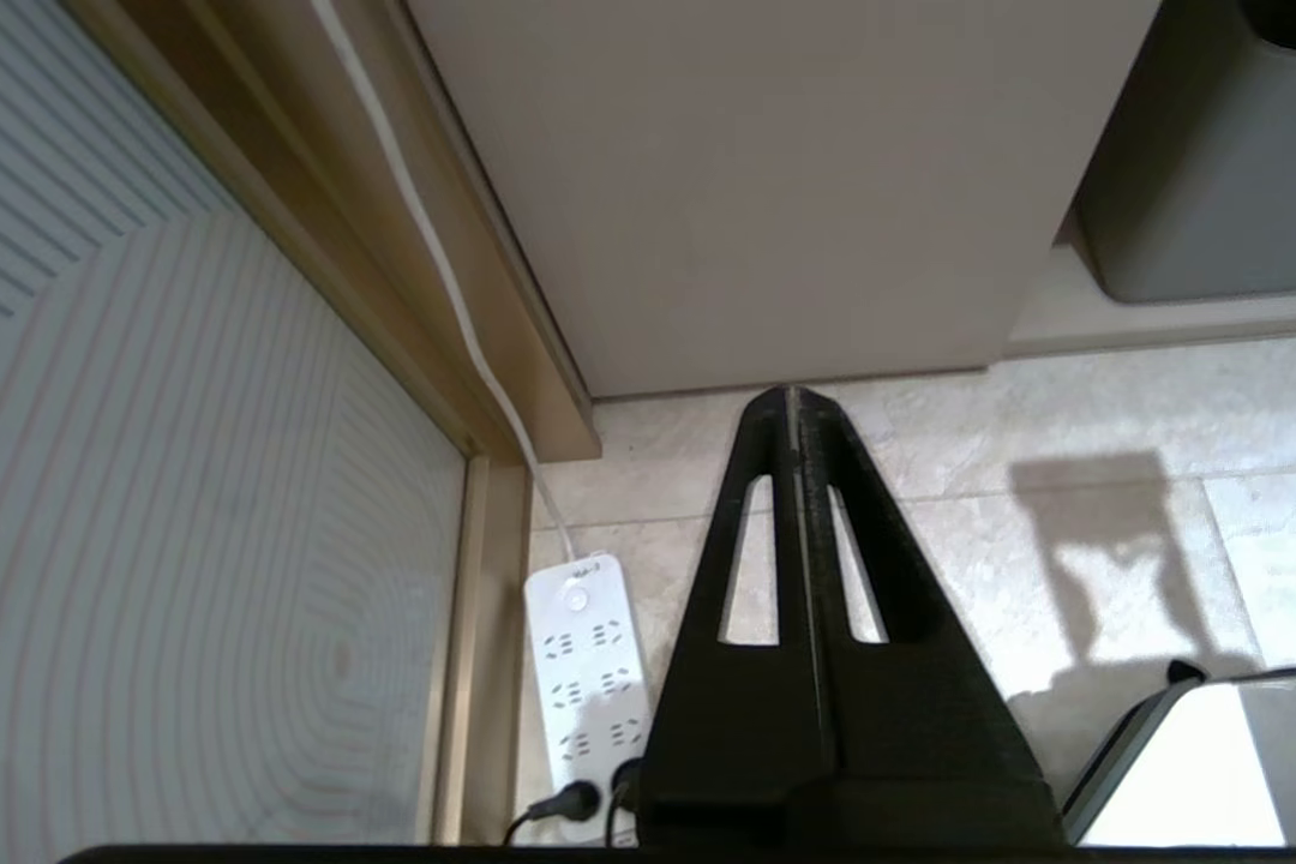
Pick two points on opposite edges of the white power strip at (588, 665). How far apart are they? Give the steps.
True span ≈ 18.9 cm
Endpoints: (573, 562), (609, 802)
Span in the image = √((609 - 573)² + (802 - 562)²) = 243 px
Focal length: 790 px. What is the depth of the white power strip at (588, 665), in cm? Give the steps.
Depth = focal length · true span / span in the image = 790 · 18.9 / 243 = 61.4 cm
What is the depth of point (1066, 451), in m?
0.711
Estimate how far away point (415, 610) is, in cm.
50.9
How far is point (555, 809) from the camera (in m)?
0.561
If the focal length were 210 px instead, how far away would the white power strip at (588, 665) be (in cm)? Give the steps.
Depth = focal length · true span / span in the image = 210 · 18.9 / 243 = 16.3 cm
